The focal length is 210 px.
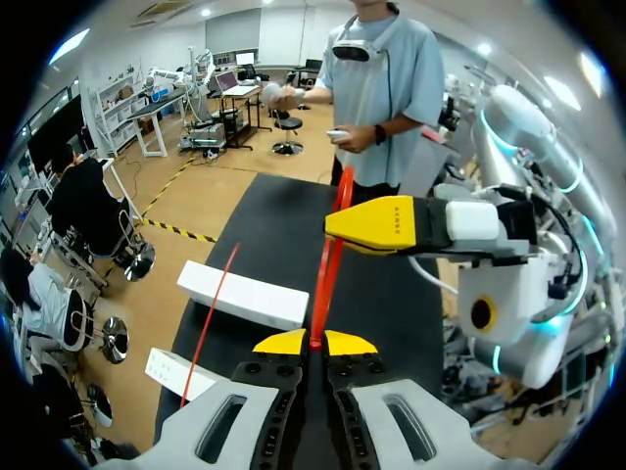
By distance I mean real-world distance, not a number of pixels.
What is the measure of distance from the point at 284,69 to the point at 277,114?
2827mm

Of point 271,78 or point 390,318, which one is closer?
point 390,318

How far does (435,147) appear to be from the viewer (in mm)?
1340

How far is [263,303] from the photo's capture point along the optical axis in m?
0.366

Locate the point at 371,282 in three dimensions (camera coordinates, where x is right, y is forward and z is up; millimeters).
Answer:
(159, 536, -128)

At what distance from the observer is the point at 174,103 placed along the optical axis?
10.981 feet

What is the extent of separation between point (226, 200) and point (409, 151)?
5.249 ft

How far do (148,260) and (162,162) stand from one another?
165.1 cm

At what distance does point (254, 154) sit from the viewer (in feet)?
7.490

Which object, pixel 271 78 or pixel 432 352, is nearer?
pixel 432 352

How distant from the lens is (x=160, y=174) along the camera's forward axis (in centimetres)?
197.6

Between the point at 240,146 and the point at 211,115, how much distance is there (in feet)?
2.334

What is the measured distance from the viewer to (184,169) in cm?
204.1

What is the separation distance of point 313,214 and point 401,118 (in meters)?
0.423

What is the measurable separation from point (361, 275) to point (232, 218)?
16.75 inches

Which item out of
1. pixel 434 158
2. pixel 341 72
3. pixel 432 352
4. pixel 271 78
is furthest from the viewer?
pixel 271 78

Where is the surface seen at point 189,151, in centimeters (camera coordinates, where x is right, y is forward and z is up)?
(-168.0, 229.9, 115.0)

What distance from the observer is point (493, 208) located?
0.081 metres

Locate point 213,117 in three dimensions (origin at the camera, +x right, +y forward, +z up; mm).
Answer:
(-1341, 2226, 1575)

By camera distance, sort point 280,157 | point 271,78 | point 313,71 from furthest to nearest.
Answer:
point 271,78
point 313,71
point 280,157

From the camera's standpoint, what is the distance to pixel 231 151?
2307 mm

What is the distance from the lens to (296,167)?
2.163 meters
